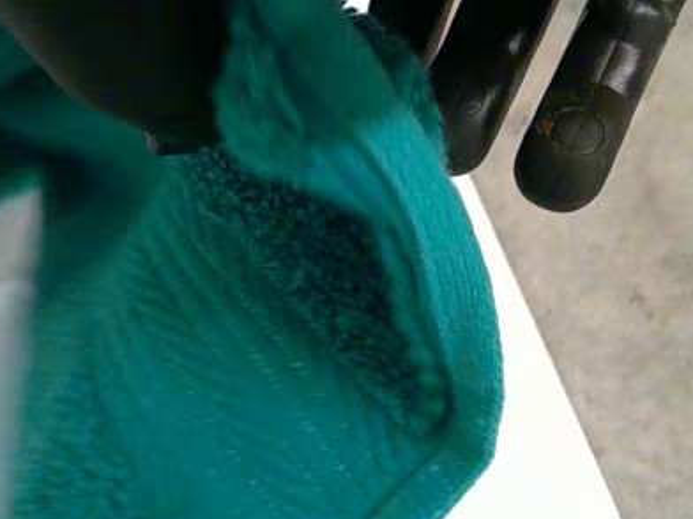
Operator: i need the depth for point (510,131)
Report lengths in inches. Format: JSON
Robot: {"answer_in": 27.2}
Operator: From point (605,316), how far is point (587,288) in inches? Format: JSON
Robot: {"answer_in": 1.2}
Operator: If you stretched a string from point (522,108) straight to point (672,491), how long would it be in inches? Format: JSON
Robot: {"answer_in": 15.6}
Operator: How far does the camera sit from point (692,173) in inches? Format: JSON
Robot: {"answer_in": 23.9}
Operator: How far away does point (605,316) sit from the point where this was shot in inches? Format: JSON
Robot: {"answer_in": 26.8}
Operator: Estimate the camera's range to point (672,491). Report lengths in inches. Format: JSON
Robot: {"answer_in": 27.0}
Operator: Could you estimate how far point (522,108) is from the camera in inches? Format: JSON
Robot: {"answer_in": 26.7}
